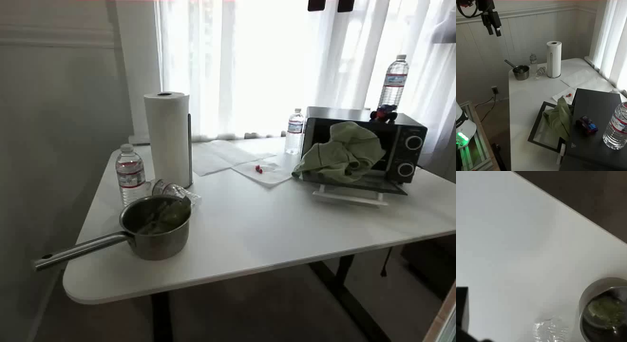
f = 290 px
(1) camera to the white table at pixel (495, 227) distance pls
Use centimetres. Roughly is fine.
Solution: around 61 centimeters
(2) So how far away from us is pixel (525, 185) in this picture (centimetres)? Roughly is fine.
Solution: around 58 centimeters
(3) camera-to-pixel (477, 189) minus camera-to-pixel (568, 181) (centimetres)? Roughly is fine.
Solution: around -73 centimeters
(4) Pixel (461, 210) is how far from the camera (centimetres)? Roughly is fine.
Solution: around 59 centimeters
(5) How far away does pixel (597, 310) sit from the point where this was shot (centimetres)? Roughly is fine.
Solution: around 62 centimeters
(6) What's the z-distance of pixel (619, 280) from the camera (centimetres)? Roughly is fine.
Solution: around 66 centimeters
